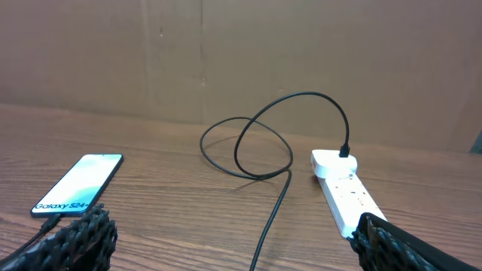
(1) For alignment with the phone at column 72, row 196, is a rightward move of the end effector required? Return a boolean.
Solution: False
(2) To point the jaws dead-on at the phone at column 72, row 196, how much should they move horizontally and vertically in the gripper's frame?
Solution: 248 mm left and 162 mm down
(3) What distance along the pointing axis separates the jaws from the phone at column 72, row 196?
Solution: 215 mm
